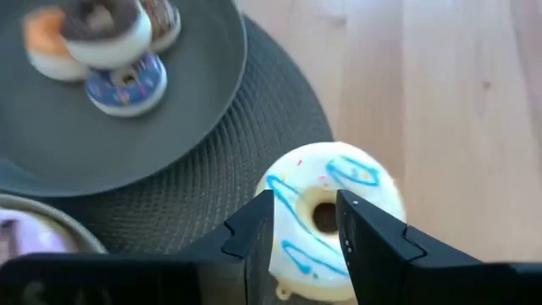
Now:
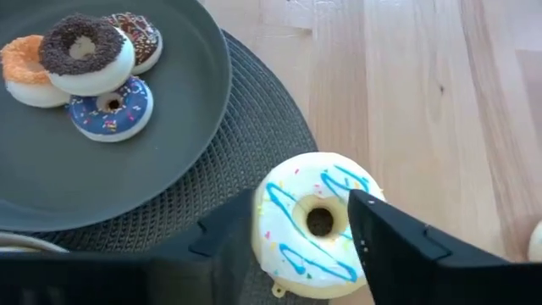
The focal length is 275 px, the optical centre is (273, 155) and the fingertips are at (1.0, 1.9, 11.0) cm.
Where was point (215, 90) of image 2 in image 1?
[230, 71]
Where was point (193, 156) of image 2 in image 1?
[201, 133]
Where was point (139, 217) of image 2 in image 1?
[143, 193]
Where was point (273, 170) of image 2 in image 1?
[283, 156]
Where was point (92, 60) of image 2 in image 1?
[109, 30]
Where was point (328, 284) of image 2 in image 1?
[336, 285]
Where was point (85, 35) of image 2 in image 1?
[104, 6]
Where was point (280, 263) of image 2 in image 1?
[283, 262]
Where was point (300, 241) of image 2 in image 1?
[304, 238]
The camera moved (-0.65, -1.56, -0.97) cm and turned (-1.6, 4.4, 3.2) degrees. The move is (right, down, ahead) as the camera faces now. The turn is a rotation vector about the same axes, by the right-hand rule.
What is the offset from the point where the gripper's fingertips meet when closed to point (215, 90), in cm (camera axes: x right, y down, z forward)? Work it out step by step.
Same point in image 1: (230, 71)
Lens distortion: small
Corrected for the turn = (230, 71) rotated by (1.6, -4.4, -3.2) degrees = (203, 64)
Shift in y = 64 - 90 = -26 px
Pixels from centre = 64 - 155 = -91 px
Depth = (focal length × move down - pixels from centre × move ahead) / shift = (275 × (-1.56) - (-91) × (-0.97)) / (-26) = (-429 - 88.27) / (-26) = -517.27 / (-26) = 19.9 cm
Right of the camera = (x - centre x) × depth / focal length = (215 - 273) × 19.9 / 275 = -4.2 cm
Down from the camera = (y - centre y) × depth / focal length = (90 - 155) × 19.9 / 275 = -4.7 cm
From the fingertips = (right, down, depth) - fingertips = (-4.2, -4.7, 19.9) - (1.0, 1.9, 11.0) = (-5.2, -6.6, 8.9) cm
Is that point where the fingertips would close? no
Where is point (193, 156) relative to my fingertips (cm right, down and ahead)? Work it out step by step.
Same point in image 1: (201, 133)
Lens distortion: small
Corrected for the turn = (201, 133) rotated by (1.6, -4.4, -3.2) degrees = (176, 129)
Shift in y = 129 - 156 = -27 px
Pixels from centre = 129 - 155 = -26 px
Depth = (focal length × move down - pixels from centre × move ahead) / shift = (275 × (-1.56) - (-26) × (-0.97)) / (-27) = (-429 - 25.22) / (-27) = -454.22 / (-27) = 16.8 cm
Right of the camera = (x - centre x) × depth / focal length = (193 - 273) × 16.8 / 275 = -4.9 cm
Down from the camera = (y - centre y) × depth / focal length = (156 - 155) × 16.8 / 275 = 0.1 cm
From the fingertips = (right, down, depth) - fingertips = (-4.9, 0.1, 16.8) - (1.0, 1.9, 11.0) = (-5.9, -1.8, 5.8) cm
Is that point where the fingertips would close? no
